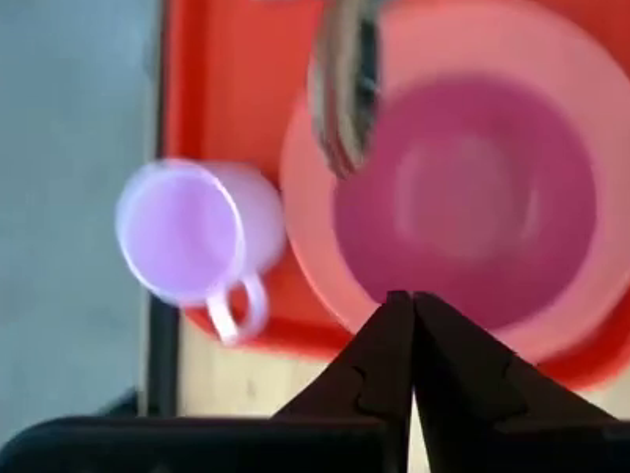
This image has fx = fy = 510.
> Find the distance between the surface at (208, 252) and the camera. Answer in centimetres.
36.2 cm
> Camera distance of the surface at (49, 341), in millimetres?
1648 mm
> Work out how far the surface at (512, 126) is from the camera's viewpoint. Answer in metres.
0.309 m
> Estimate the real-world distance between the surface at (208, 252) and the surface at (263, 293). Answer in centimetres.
5.0 cm
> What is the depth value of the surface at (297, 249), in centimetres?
36.6 cm
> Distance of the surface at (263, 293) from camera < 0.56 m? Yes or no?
yes
